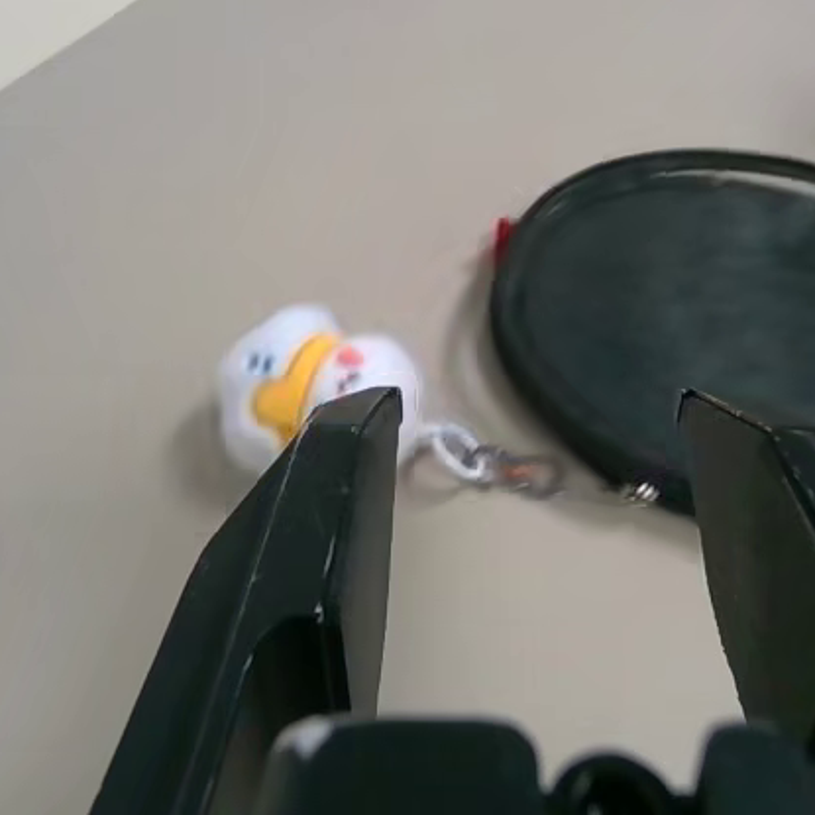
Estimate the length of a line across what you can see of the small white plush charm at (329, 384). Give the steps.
Real size: about 5.5 cm
Opposite edges: (220, 393), (417, 377)
Size in pixels = sqrt((417 - 220)^2 + (393 - 377)^2) = 198 px
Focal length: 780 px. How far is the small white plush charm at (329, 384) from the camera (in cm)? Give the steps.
Depth = focal length * real size / size in pixels = 780 * 5.5 / 198 = 21.7 cm
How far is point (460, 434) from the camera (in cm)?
23.3
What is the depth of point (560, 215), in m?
0.293
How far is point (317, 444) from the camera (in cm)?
7.6
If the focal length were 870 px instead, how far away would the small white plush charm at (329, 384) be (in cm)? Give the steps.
Depth = focal length * real size / size in pixels = 870 * 5.5 / 198 = 24.2 cm
